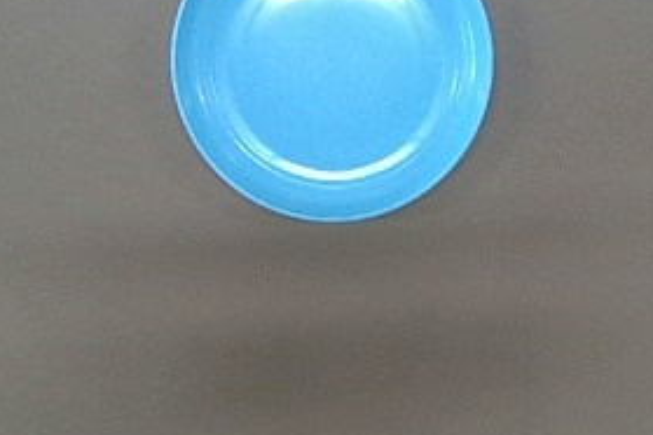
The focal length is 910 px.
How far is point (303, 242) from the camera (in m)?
0.597
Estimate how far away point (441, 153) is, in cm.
57.0
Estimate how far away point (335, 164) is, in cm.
58.1
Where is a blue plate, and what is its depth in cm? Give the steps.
Pixel: (331, 33)
Edge pixels: (172, 60), (492, 60)
Span in pixels = 492 − 172 = 320 px
Actual span ≈ 19.6 cm
Depth = focal length × actual span / span in pixels = 910 × 19.6 / 320 = 55.7 cm
